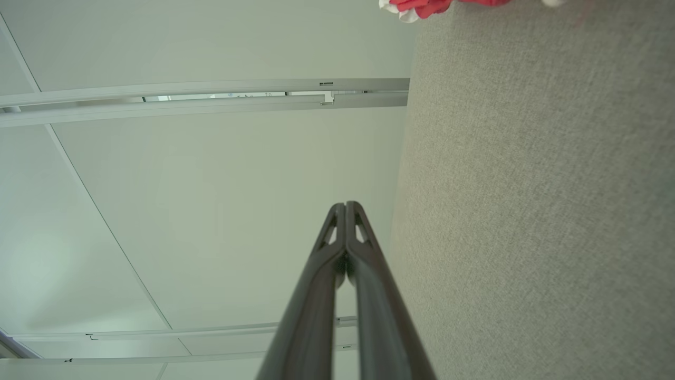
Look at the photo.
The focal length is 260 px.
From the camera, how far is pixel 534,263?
About 15.7 centimeters

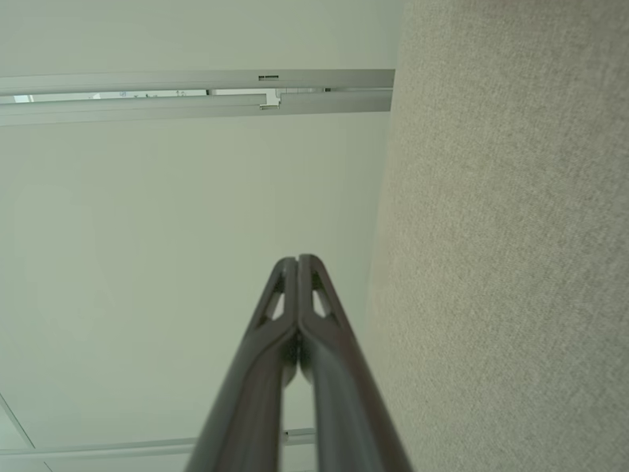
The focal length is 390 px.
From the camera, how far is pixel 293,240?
About 79.2 centimeters

